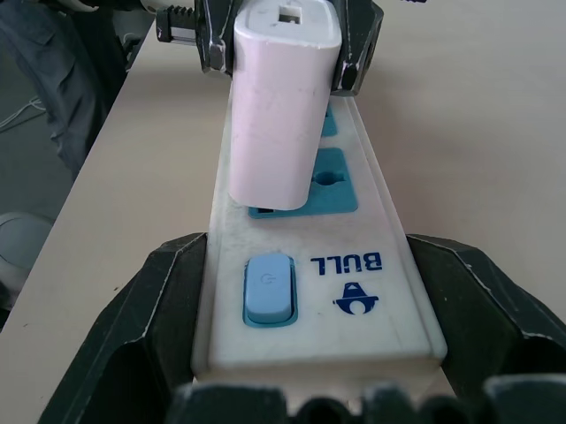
Quick one: depth of the spot at column 309, row 39, in cm?
7.6
What's the range from the camera to the spot at column 329, row 64, in cm?
7.7
Is the spot at column 127, row 91 in front of the spot at column 412, row 310, as seen from the camera? Write 1 for yes and 0 for no.
0
Report the depth value at the spot at column 208, row 365. Give it in cm.
7.3
For the log: distance between the spot at column 208, row 365 and the spot at column 134, row 285, in cm?
2.3
Is the camera more than 5 cm away from the spot at column 134, row 285? Write 1 for yes and 0 for no.
1
How far back from the lens is the spot at column 332, row 288, in cm?
8.3
